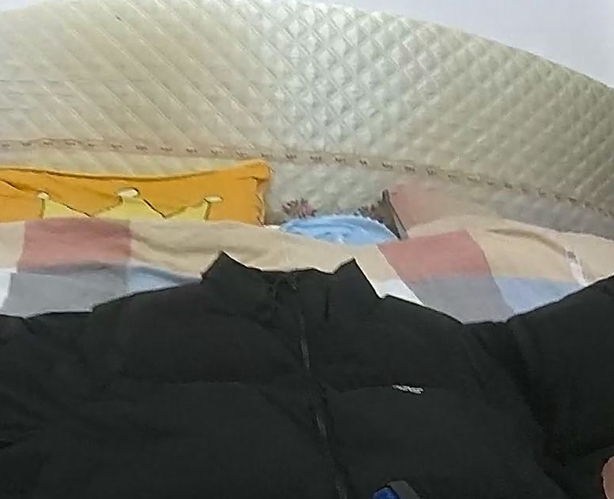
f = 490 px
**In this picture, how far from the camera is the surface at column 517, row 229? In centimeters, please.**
92.6 centimeters

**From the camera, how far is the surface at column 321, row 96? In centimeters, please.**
104.6 centimeters

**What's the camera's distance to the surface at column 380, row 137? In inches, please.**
42.6 inches

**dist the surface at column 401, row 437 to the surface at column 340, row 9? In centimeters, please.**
93.3 centimeters

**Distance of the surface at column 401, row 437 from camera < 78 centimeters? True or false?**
true

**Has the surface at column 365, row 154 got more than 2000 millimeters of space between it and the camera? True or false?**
false

